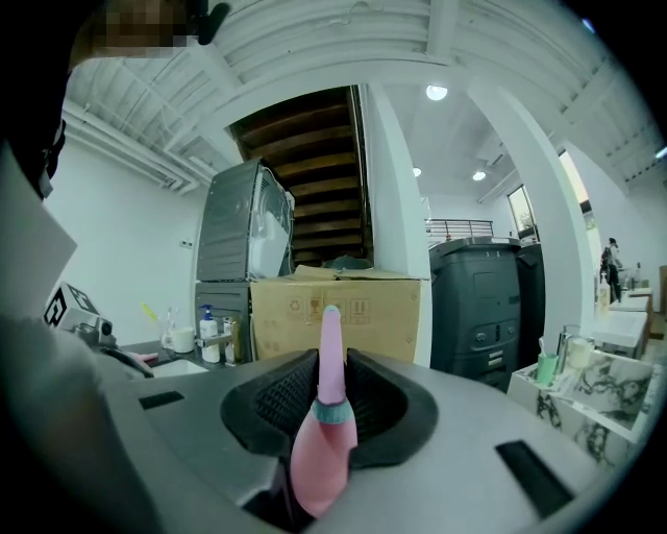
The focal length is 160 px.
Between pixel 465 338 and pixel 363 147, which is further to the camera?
pixel 363 147

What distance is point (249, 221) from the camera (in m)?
0.84

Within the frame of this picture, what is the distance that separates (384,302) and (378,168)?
1155mm

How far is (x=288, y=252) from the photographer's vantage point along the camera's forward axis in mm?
1189

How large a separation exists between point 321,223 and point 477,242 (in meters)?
1.82

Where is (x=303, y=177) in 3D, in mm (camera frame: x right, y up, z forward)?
(-339, 1055, 1639)

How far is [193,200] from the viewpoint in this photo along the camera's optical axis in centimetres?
185.6

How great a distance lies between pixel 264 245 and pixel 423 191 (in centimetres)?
618.1

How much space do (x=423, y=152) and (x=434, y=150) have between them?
32.1 cm

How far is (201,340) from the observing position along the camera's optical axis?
0.34 m

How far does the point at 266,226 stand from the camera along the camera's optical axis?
0.95 metres

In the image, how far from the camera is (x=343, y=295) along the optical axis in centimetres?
40.2

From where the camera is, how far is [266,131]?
122.5 centimetres

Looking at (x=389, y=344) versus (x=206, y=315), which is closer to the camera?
(x=389, y=344)

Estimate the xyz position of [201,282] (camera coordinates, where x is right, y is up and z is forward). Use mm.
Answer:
(-865, -81, 856)

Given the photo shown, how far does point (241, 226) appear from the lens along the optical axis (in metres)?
0.83

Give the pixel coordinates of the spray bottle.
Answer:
(318, 465)

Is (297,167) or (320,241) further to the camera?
(320,241)
